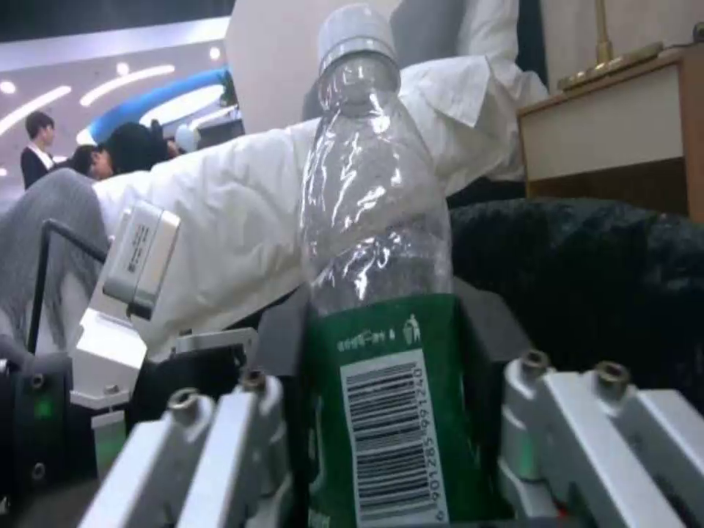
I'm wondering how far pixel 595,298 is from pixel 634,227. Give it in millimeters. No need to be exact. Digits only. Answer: 29
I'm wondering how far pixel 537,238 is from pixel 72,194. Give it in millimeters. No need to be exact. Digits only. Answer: 709
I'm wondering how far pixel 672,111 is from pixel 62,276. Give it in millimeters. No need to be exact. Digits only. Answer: 1191
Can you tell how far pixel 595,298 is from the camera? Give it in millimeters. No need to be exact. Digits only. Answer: 168
